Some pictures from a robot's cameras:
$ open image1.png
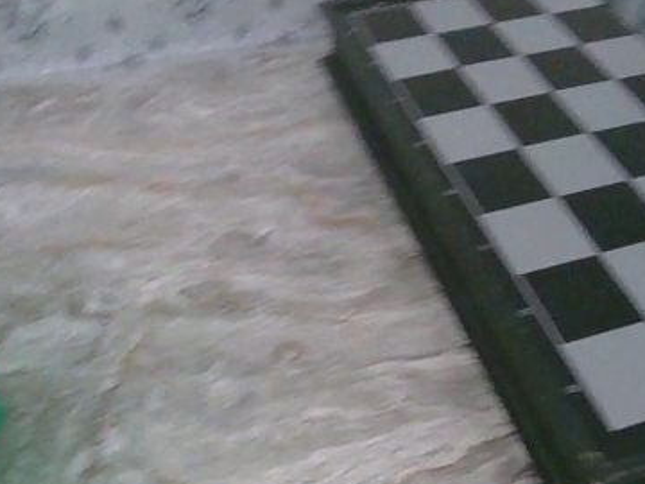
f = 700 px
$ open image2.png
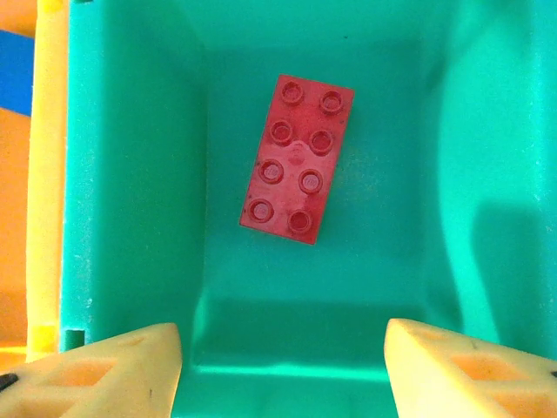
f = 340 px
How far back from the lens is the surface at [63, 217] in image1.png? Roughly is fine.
Approx. 0.40 m
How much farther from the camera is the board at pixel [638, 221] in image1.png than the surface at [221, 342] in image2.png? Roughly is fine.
0.17 m
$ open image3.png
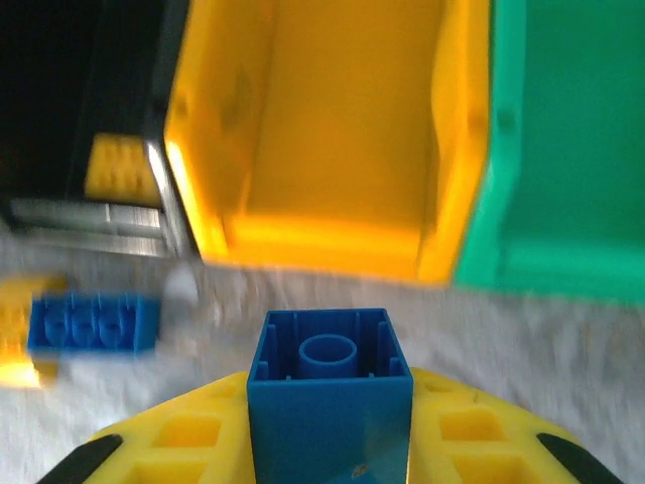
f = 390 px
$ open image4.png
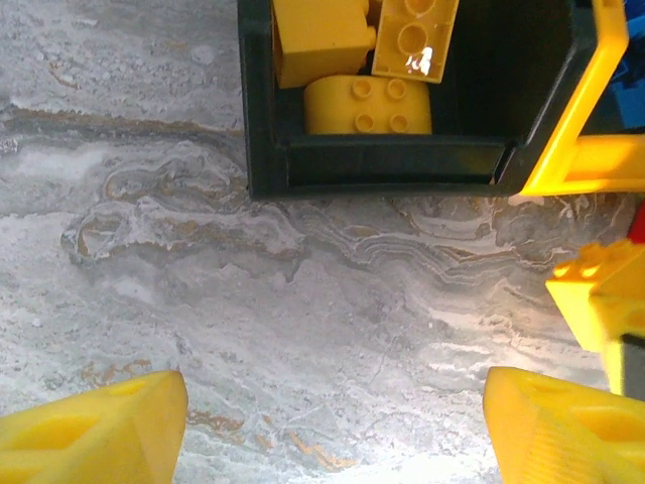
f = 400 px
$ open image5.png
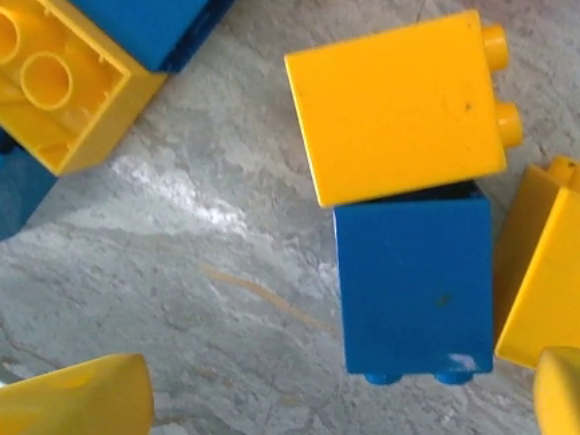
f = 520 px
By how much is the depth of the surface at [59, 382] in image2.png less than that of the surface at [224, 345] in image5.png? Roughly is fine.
0.09 m
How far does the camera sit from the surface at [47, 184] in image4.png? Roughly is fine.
Approx. 0.17 m
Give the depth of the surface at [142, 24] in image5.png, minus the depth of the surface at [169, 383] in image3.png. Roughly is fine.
-0.10 m
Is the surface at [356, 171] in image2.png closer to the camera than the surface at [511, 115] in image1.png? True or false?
True
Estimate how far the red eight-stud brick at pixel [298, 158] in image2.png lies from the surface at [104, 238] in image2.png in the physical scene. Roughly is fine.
Approx. 0.07 m
